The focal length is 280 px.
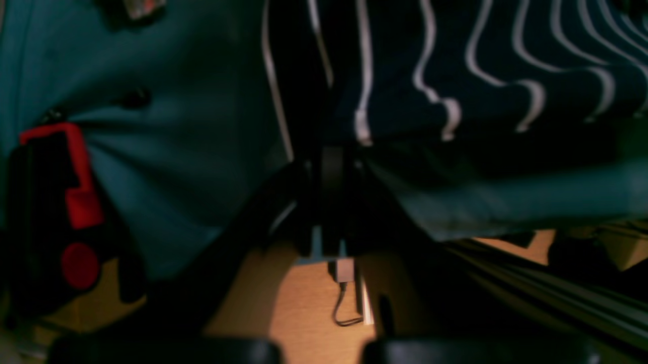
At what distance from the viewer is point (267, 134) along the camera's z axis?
160mm

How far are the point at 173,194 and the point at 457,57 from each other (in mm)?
183

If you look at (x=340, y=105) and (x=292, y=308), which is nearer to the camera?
(x=340, y=105)

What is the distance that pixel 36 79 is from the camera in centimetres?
14.0

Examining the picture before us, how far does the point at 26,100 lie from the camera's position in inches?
5.46

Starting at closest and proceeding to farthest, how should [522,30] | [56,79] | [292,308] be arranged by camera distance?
1. [56,79]
2. [522,30]
3. [292,308]

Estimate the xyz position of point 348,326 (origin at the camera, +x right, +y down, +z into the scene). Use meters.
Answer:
(0.066, 0.505, 0.976)

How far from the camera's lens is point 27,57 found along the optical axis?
13.8cm

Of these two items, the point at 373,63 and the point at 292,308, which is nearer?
the point at 373,63

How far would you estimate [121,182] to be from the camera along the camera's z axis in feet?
0.48

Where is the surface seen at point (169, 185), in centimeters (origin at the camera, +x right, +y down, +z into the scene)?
(-9.0, 0.0, 15.3)

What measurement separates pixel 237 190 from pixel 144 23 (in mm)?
102

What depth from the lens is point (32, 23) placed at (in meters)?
0.14

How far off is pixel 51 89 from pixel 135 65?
4.4 cm

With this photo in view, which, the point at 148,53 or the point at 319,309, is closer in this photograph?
the point at 148,53

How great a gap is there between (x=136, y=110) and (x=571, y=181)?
0.28m

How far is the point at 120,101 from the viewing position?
0.485ft

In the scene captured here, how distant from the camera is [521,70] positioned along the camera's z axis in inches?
6.58

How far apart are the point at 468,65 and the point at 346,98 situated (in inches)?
3.07

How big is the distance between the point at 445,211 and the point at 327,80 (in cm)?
11.2

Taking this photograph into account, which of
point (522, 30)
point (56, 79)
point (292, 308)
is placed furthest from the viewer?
point (292, 308)

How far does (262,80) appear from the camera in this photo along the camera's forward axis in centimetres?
15.7

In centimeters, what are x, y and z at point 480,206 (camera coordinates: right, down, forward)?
(10.1, 1.4, 18.4)
